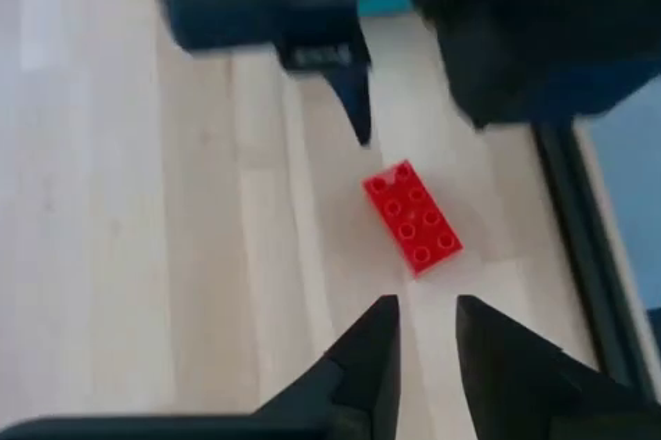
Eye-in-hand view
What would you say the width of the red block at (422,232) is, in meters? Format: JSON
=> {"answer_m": 0.032}
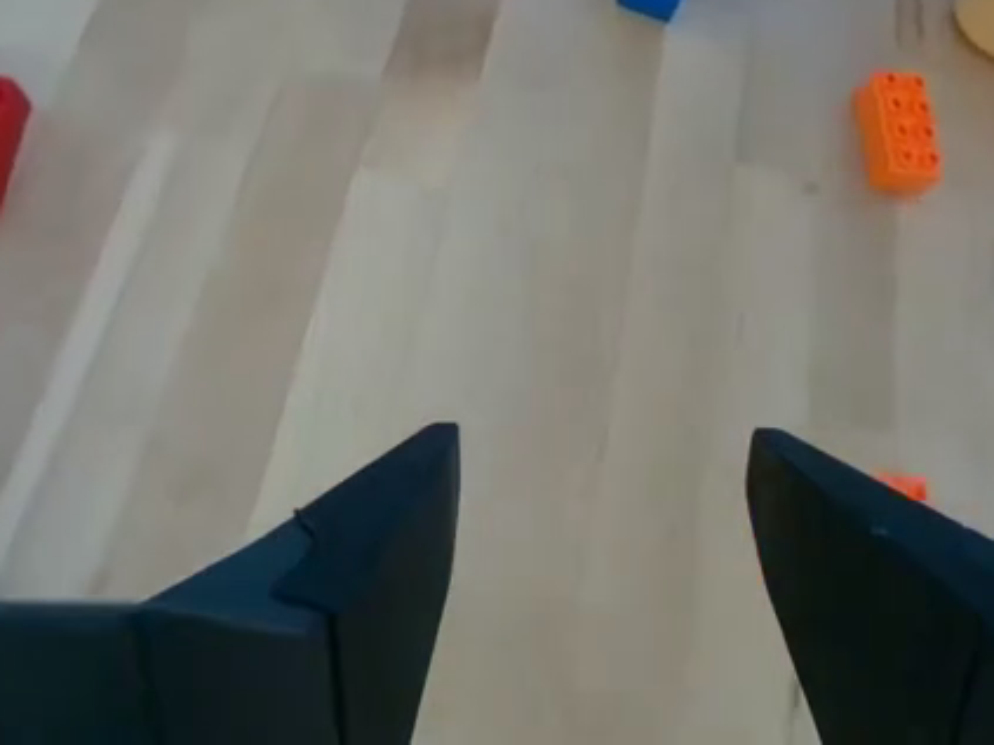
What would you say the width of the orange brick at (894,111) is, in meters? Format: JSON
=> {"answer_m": 0.039}
